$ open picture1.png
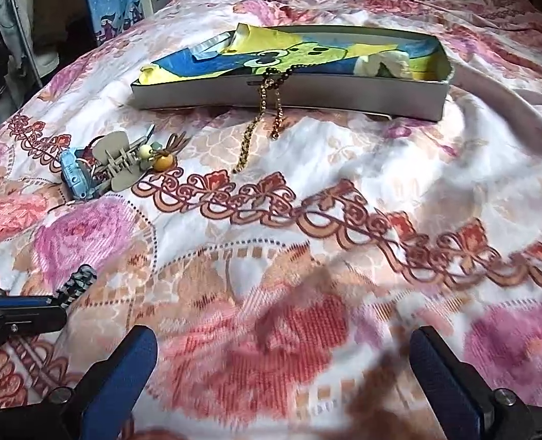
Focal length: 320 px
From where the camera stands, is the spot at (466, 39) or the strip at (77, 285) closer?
Going with the strip at (77, 285).
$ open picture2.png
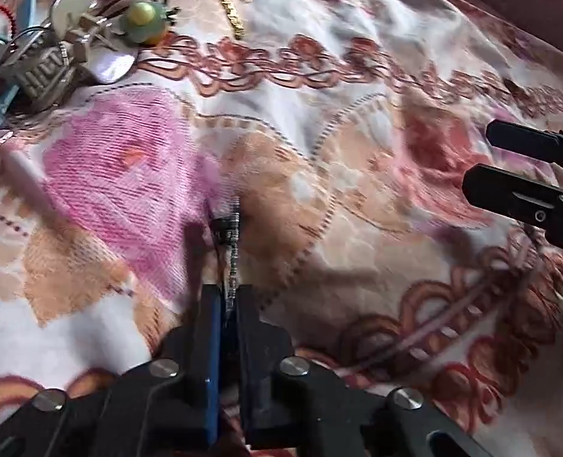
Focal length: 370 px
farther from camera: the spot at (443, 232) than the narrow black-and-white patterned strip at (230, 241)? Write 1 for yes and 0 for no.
1
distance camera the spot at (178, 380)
I'd estimate 7.4 cm.
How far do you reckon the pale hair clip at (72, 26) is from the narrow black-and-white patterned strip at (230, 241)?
Close to 11.6 cm.
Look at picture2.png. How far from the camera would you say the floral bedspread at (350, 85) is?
I'd estimate 20.3 cm.
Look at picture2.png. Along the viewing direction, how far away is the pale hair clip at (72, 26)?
Roughly 12.2 cm.
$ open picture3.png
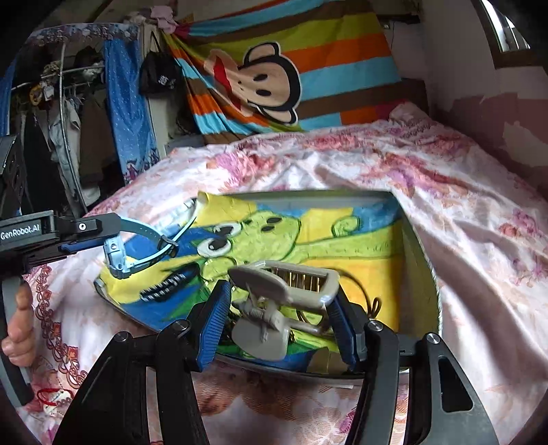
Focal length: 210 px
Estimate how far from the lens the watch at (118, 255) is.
Estimated at 14.1 cm.
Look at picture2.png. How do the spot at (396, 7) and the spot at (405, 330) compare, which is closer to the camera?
Going with the spot at (405, 330).
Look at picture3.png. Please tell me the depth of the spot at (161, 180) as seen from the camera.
The spot at (161, 180) sits about 45.5 cm away.
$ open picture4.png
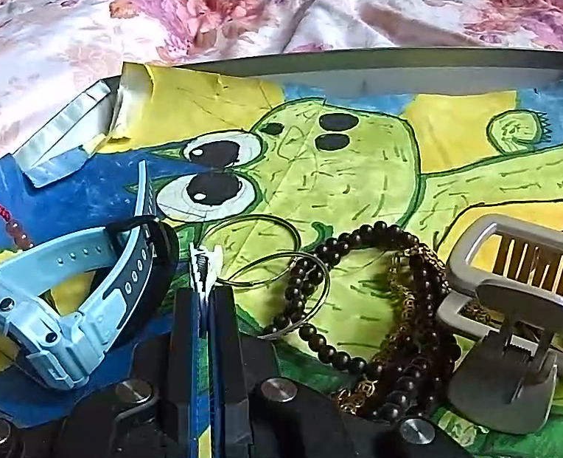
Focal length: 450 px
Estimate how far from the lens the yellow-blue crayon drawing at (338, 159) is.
Around 23.9 cm.
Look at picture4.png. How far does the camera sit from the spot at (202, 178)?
24.3 cm or so.
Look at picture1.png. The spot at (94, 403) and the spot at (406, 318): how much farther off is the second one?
Depth difference is 5.6 cm.
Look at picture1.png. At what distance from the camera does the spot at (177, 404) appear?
Depth: 10.3 cm.
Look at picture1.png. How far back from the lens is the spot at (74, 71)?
The camera is 52.8 cm from the spot at (74, 71).
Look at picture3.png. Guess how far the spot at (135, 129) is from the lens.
Depth: 92.0 cm.
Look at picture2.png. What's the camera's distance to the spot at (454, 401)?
Roughly 9.8 cm.
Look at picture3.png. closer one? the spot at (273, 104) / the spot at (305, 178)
That's the spot at (305, 178).
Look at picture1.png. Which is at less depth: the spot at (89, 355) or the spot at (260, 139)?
The spot at (89, 355) is in front.
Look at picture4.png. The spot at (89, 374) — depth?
I'd estimate 13.7 cm.
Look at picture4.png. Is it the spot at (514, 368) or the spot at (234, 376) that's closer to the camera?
The spot at (234, 376) is closer to the camera.
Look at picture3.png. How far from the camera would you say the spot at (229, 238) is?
Roughly 29.0 cm from the viewpoint.
